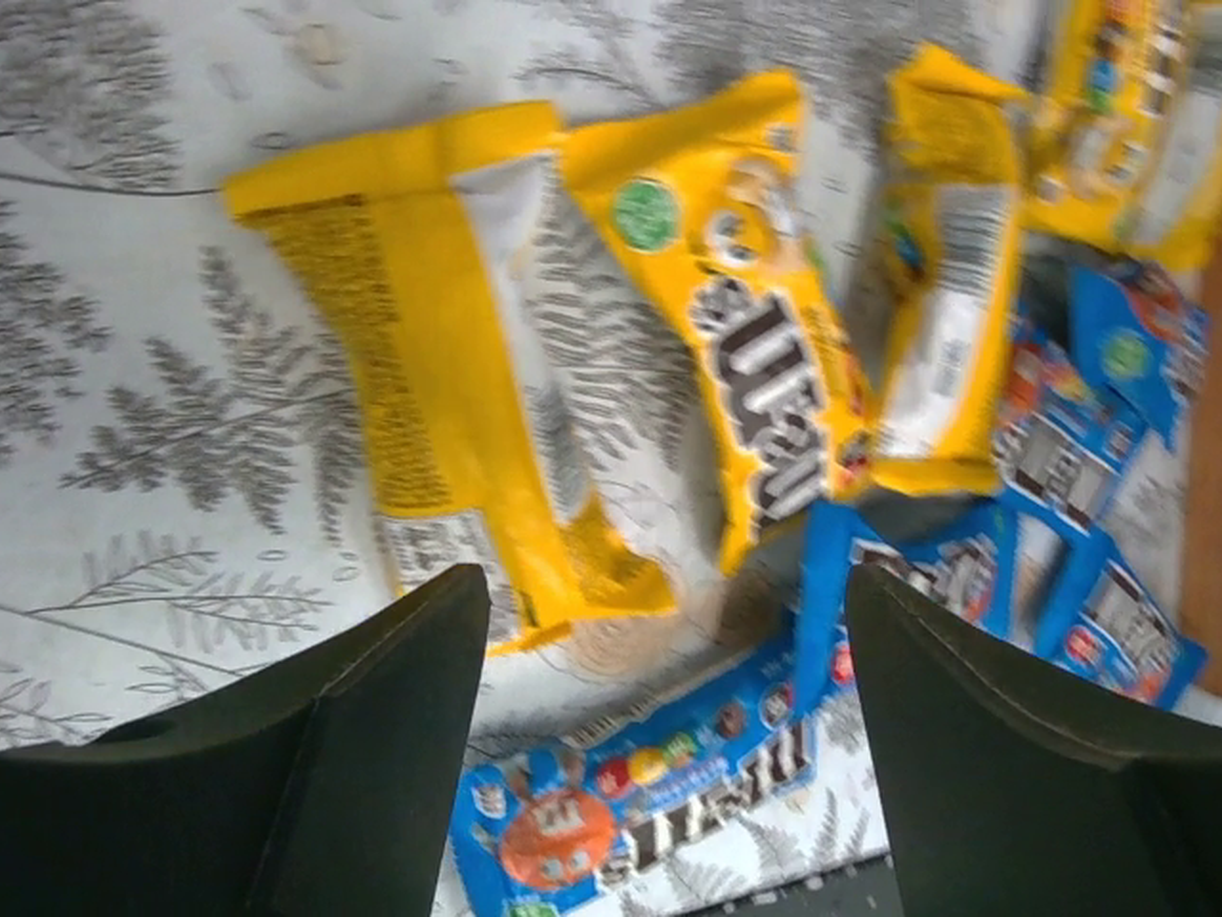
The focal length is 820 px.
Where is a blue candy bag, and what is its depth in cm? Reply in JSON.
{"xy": [579, 810], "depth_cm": 21.8}
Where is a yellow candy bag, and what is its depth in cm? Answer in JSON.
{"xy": [680, 172], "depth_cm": 19.0}
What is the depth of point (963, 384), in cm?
23.6
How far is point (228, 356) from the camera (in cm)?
16.8
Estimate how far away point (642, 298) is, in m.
0.21
